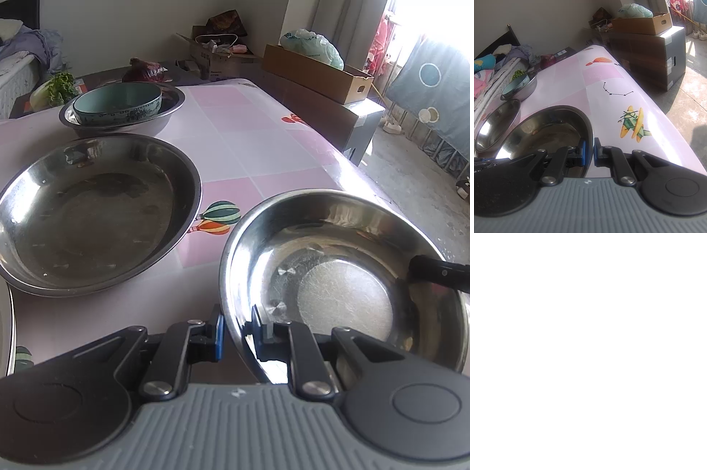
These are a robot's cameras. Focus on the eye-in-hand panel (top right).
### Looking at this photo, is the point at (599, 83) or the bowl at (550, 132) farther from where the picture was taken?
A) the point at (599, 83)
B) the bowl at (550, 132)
A

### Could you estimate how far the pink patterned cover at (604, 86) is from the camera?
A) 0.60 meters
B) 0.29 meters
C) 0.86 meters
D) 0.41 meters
B

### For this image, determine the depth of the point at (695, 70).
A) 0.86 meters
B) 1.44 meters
A

